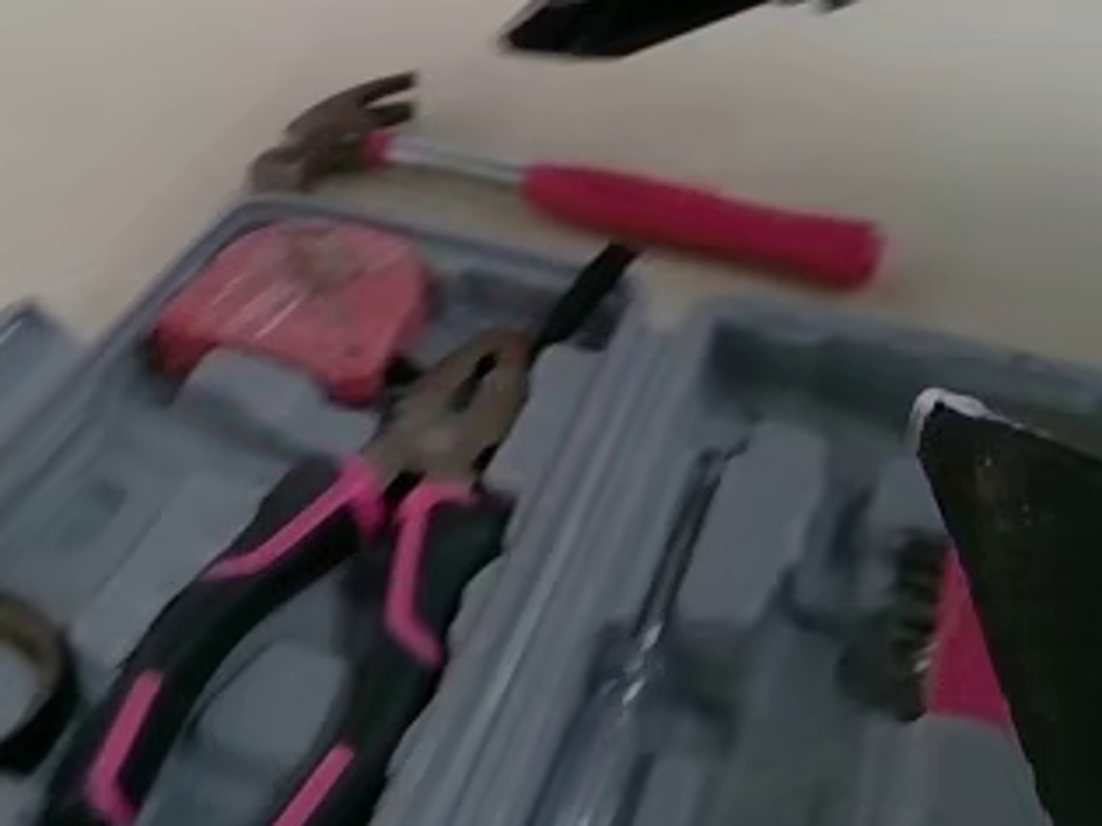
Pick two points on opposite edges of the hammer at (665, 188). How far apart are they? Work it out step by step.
True size ~ 17.0 cm
Endpoints: (293, 123), (871, 224)
Apparent size = sqrt((871 - 293)**2 + (224 - 123)**2) = 587 px
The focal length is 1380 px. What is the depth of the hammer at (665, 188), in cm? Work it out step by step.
Depth = focal length * true size / apparent size = 1380 * 17.0 / 587 = 40.0 cm
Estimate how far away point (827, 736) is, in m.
0.24
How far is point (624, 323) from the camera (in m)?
0.32
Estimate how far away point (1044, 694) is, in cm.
8.7
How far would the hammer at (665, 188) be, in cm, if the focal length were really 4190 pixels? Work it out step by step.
Depth = focal length * true size / apparent size = 4190 * 17.0 / 587 = 121.3 cm
